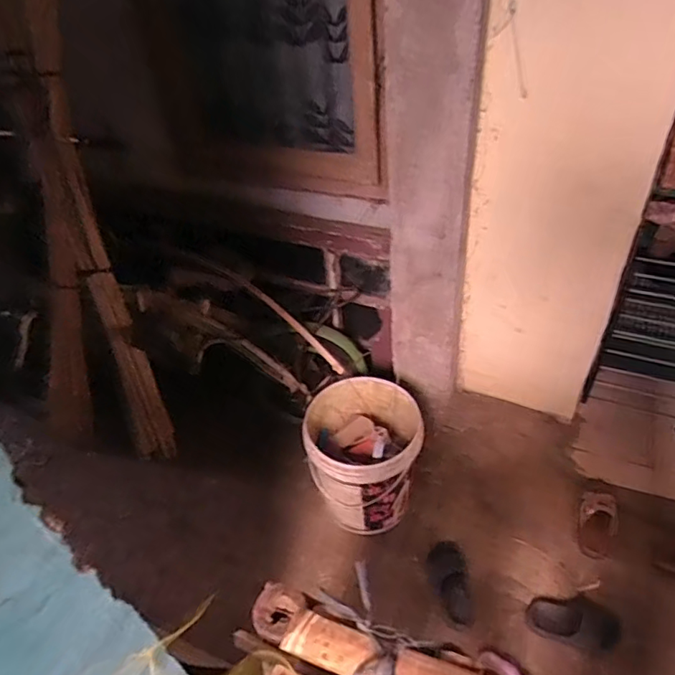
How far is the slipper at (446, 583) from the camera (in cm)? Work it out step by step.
Edges: (442, 540), (459, 626)
Physical size across the line of sight ≈ 24.0 cm
Size in pixels = √((459 - 442)² + (626 - 540)²) = 88 px
Focal length ≈ 540 px
Depth = focal length · physical size / size in pixels = 540 · 24.0 / 88 = 147.3 cm
